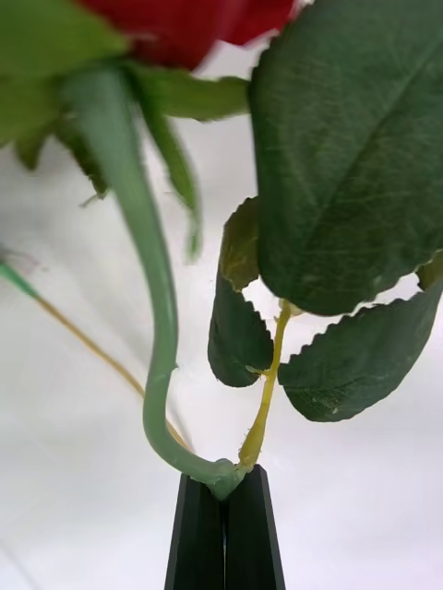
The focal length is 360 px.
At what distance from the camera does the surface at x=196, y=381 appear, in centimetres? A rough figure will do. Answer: 20cm from the camera.
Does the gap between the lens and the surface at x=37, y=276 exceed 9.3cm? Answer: yes
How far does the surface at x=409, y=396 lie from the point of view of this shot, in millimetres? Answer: That's 208mm.
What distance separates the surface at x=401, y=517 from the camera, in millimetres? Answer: It's 253mm away.
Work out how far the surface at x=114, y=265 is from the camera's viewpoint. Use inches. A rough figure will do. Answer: It's about 7in away.
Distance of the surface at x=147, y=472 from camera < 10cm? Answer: no
